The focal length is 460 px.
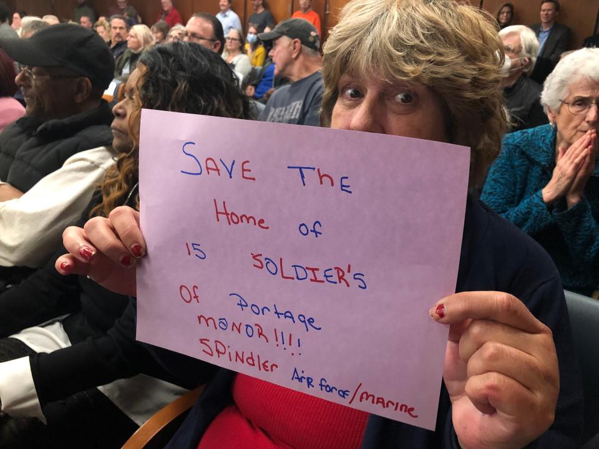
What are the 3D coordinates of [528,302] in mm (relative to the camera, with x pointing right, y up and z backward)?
(360, -122, -719)

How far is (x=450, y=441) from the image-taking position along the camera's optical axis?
62 centimetres

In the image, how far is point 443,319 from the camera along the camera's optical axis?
514 millimetres

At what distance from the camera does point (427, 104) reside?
0.78 meters

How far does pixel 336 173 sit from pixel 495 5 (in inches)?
264

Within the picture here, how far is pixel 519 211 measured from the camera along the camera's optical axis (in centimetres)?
163

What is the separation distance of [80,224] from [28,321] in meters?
0.32

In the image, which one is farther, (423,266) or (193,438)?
(193,438)

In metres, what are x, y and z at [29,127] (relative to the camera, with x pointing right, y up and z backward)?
(-1.08, 0.39, -1.83)

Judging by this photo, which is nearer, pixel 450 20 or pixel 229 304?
pixel 229 304

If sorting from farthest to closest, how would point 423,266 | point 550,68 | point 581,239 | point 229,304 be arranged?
point 550,68
point 581,239
point 229,304
point 423,266

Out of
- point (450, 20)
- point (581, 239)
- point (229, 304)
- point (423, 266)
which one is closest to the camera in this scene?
point (423, 266)

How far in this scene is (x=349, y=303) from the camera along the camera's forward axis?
579 millimetres

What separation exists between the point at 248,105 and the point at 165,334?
1002 millimetres

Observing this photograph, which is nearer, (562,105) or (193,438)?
(193,438)

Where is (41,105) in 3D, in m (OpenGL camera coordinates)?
(-1.02, 0.47, -1.80)

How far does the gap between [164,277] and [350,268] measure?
0.29 metres

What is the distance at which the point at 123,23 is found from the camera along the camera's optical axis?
6.68m

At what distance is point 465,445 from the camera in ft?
1.86

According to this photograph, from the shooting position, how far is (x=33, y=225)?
1.40 meters

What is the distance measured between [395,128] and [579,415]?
53cm

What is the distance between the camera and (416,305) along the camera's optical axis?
1.77ft

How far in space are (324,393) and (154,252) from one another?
318mm
